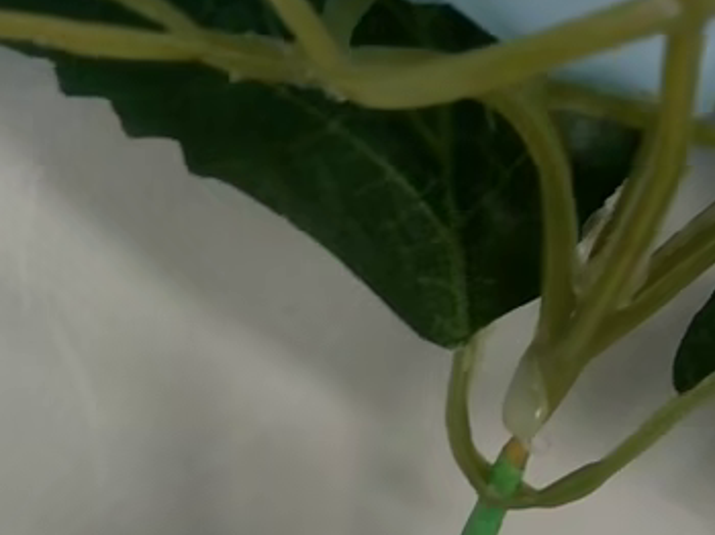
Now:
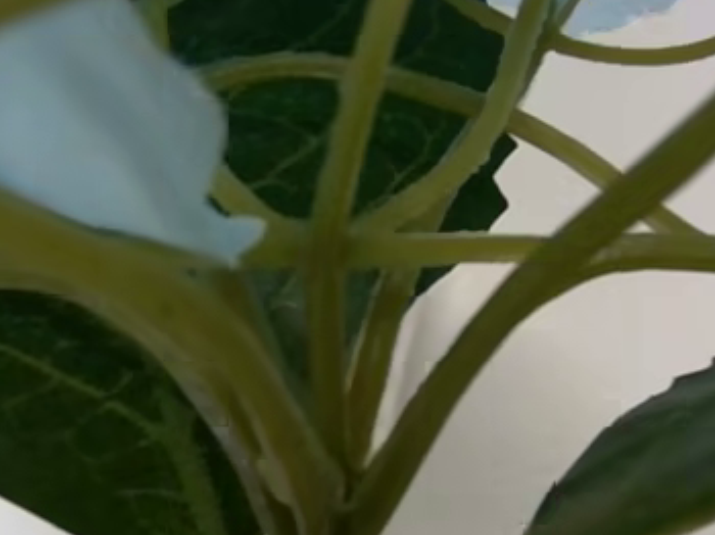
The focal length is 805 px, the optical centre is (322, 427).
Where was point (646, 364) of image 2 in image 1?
out of view
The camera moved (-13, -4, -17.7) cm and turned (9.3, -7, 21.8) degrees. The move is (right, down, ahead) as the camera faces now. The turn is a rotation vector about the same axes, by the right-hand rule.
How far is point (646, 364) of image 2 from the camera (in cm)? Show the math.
Same point in image 1: out of view, so can't triangulate
Estimated depth ≈ 27.0 cm
